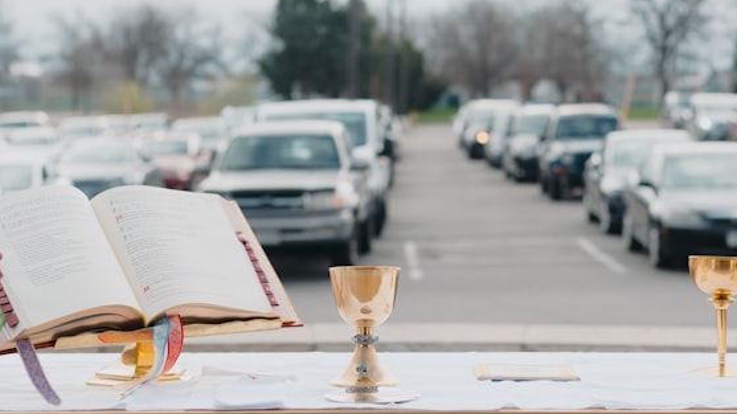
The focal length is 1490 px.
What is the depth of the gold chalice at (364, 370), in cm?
371.1
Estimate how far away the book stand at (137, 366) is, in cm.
392.2
